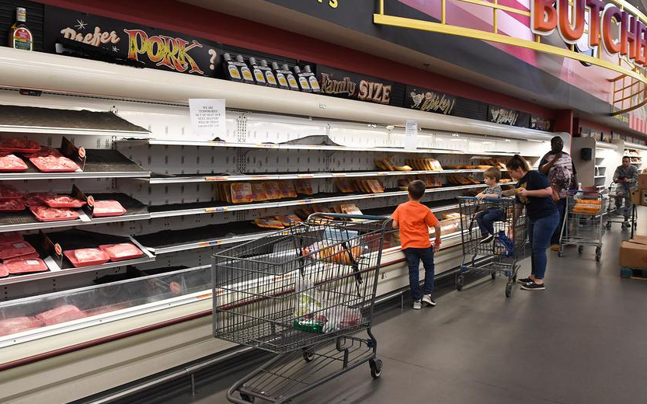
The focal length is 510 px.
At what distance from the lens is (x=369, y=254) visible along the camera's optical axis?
361 cm

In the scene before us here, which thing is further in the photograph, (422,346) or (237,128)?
(237,128)

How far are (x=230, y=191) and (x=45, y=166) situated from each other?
1.91 meters

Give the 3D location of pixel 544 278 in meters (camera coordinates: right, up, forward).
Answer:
(2.92, -1.01, 6.72)

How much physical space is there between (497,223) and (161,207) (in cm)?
398

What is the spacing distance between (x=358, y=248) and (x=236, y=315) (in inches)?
37.8

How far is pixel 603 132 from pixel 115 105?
811 inches

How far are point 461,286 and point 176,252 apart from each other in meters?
3.27

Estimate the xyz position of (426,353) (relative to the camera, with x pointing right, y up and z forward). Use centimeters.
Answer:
(81, -119, 399)

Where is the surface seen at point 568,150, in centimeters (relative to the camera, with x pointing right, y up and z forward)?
(664, 140, 1388)

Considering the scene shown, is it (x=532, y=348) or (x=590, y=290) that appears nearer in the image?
(x=532, y=348)

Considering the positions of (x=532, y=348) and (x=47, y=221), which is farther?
(x=532, y=348)

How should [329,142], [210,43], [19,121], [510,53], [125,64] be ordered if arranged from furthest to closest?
[510,53] > [329,142] > [210,43] > [125,64] > [19,121]

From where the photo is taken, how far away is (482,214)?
6192mm

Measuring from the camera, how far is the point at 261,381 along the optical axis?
3365mm

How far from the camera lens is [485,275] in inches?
270

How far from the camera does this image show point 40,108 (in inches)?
137

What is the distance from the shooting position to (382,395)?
326cm

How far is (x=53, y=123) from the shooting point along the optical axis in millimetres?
3276

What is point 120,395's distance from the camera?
2848 mm

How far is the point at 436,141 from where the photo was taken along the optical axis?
8.86 metres

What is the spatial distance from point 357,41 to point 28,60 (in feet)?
13.2

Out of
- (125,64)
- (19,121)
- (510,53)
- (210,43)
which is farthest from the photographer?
(510,53)
